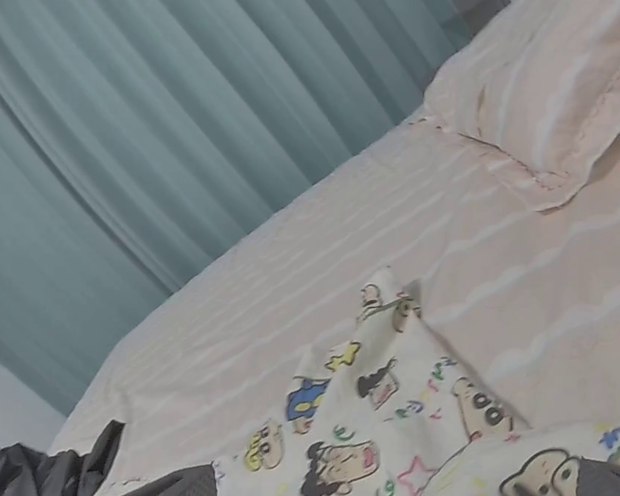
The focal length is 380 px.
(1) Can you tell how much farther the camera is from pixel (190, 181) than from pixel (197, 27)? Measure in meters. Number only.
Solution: 0.25
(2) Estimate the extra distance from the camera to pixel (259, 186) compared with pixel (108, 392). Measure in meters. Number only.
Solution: 0.58
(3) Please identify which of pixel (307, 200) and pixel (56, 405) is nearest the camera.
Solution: pixel (307, 200)
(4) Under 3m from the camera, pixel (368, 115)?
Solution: yes
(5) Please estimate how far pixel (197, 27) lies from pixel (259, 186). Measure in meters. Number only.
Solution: 0.66
